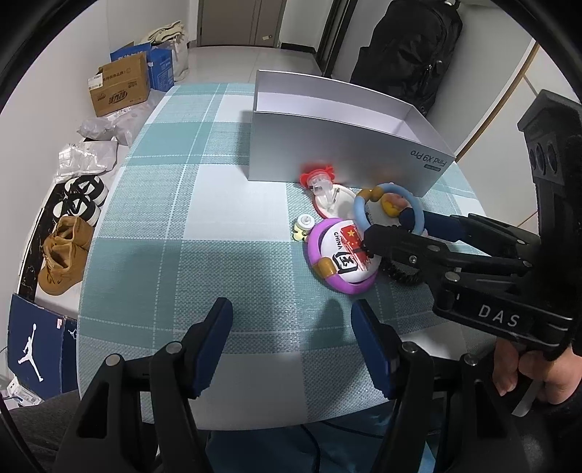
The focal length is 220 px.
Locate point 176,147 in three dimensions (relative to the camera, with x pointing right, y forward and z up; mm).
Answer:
(-105, 172, 92)

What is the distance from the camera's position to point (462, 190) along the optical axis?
0.769 ft

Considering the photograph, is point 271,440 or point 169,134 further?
point 169,134

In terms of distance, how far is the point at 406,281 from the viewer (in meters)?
0.148

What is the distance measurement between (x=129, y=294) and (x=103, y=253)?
40mm

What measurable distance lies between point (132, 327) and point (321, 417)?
0.122 metres

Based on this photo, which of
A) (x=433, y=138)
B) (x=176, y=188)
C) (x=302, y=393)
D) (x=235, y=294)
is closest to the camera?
(x=302, y=393)

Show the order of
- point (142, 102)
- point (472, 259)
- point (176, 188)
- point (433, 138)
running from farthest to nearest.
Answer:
point (142, 102)
point (433, 138)
point (176, 188)
point (472, 259)

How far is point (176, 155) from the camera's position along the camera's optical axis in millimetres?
168

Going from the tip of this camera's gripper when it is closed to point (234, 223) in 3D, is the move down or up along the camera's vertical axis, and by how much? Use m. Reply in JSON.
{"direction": "up", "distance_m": 0.051}

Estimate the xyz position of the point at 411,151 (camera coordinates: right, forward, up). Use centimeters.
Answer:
(10.0, 15.3, 8.0)

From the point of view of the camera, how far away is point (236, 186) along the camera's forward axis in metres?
0.164

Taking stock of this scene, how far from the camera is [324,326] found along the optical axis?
12.7 centimetres

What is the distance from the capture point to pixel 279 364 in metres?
0.112

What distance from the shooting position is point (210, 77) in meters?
1.058

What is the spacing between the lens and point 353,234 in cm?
14.3

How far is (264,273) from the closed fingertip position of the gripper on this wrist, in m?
0.025

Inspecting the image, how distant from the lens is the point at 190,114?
0.659 feet

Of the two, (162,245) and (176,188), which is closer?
(162,245)

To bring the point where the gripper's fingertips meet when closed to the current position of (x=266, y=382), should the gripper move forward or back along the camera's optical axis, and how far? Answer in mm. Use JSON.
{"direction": "back", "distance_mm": 24}

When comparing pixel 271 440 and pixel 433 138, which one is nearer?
pixel 271 440

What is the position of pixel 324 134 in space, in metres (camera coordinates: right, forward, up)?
(0.023, 0.137, 0.077)

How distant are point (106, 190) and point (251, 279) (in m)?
0.770

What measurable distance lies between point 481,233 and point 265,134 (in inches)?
6.57

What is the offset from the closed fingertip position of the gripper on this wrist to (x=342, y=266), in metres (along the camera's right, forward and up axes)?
(0.032, 0.003, 0.024)

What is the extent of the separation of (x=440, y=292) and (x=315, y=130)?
0.121 metres

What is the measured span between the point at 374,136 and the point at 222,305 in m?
0.148
